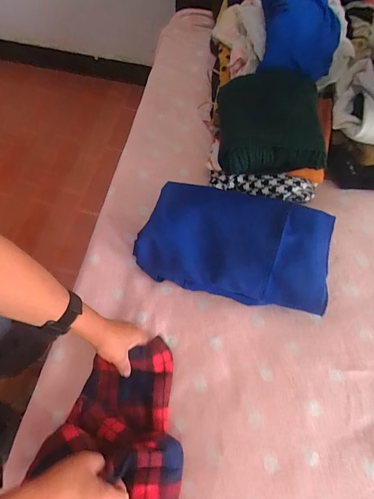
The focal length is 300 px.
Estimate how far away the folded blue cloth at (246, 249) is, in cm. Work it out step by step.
Opposite edges: (139, 231), (328, 265)
Actual size ≈ 36.9 cm
Size in the image = sqrt((328 - 139)^2 + (265 - 231)^2) = 192 px
Distance from the camera = focal length * actual size / size in the image = 300 * 36.9 / 192 = 57.7 cm
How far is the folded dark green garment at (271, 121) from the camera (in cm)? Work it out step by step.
Opposite edges: (217, 123), (320, 123)
Actual size ≈ 20.2 cm
Size in the image = 320 - 217 = 103 px
Distance from the camera = focal length * actual size / size in the image = 300 * 20.2 / 103 = 58.8 cm
